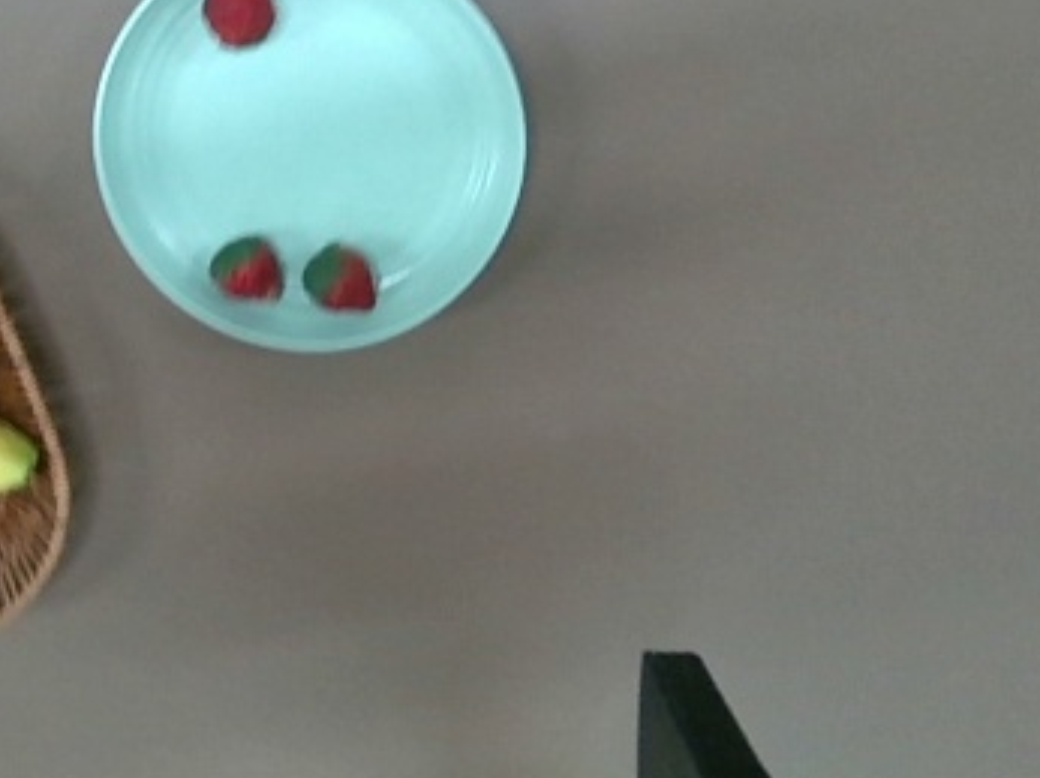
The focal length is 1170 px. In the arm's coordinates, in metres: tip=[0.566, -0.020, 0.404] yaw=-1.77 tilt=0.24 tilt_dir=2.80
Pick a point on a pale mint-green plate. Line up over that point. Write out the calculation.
Pale mint-green plate: at (368, 130)
Spot straight below the gripper: (377, 93)
Offset right in the image ~ -0.004 m
Offset up in the image ~ -0.018 m
Image right, in the arm's axes = (cos(yaw), sin(yaw)) = (cos(-1.77), sin(-1.77)) = (-0.198, -0.980)
Image up, in the arm's axes = (-sin(yaw), cos(yaw)) = (0.980, -0.198)
Move = offset right * image right + offset up * image up = -0.004 * (-0.198, -0.980) + (-0.018) * (0.980, -0.198) = (-0.017, 0.007) m
Goal = tip + move = (0.566, -0.020) + (-0.017, 0.007) = (0.549, -0.013) m
Distance to move = sqrt((-0.017)**2 + 0.007**2) = 0.018 m
Already lined up (within 0.02 m)? 0.018 < 0.02, so yes
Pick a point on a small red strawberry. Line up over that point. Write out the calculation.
Small red strawberry: at (238, 10)
Spot straight below the gripper: (377, 93)
Offset right in the image ~ -0.059 m
Offset up in the image ~ 0.042 m
Image right, in the arm's axes = (cos(yaw), sin(yaw)) = (cos(-1.77), sin(-1.77)) = (-0.198, -0.980)
Image up, in the arm's axes = (-sin(yaw), cos(yaw)) = (0.980, -0.198)
Move = offset right * image right + offset up * image up = -0.059 * (-0.198, -0.980) + 0.042 * (0.980, -0.198) = (0.053, 0.050) m
Goal = tip + move = (0.566, -0.020) + (0.053, 0.050) = (0.619, 0.030) m
Distance to move = sqrt(0.053**2 + 0.050**2) = 0.073 m
Already lined up (within 0.02 m)? 0.073 >= 0.02, so no
